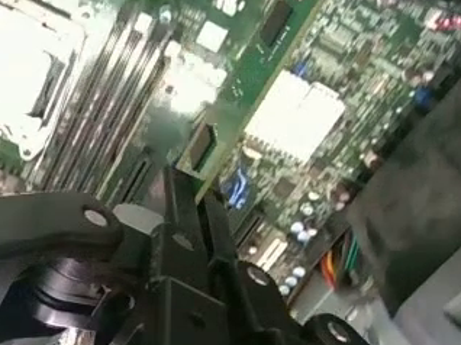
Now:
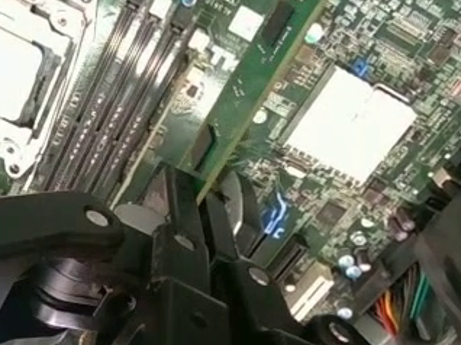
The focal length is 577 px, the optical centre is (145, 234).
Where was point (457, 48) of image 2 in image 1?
[375, 55]
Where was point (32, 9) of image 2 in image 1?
[43, 25]
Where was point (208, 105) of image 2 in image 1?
[182, 100]
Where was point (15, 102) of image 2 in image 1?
[28, 98]
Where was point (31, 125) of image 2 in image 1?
[41, 116]
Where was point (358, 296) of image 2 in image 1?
[309, 257]
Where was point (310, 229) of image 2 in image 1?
[268, 202]
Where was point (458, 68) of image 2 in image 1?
[377, 71]
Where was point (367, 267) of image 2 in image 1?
[314, 232]
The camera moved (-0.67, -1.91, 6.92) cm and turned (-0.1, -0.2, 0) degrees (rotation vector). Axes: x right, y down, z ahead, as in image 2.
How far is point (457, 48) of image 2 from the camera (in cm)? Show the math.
Match in image 1: (375, 55)
Lens distortion: small
Without the rotation = (375, 55) rotated by (0.1, 0.2, 0) degrees = (377, 54)
Disparity in x = 377 − 457 = -80 px
Pixels from centre = 377 − 145 = 232 px
Depth = (focal length × move right − pixels from centre × move ahead) / disparity = (577 × (-0.67) − 232 × 6.92) / (-80) = (-386.59 − 1605.44) / (-80) = -1992.03 / (-80) = 24.9 cm
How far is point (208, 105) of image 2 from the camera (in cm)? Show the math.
Match in image 1: (182, 100)
Lens distortion: small
Without the rotation = (182, 100) rotated by (0.1, 0.2, 0) degrees = (184, 99)
Disparity in x = 184 − 208 = -24 px
Pixels from centre = 184 − 145 = 39 px
Depth = (focal length × move right − pixels from centre × move ahead) / disparity = (577 × (-0.67) − 39 × 6.92) / (-24) = (-386.59 − 269.88) / (-24) = -656.47 / (-24) = 27.4 cm
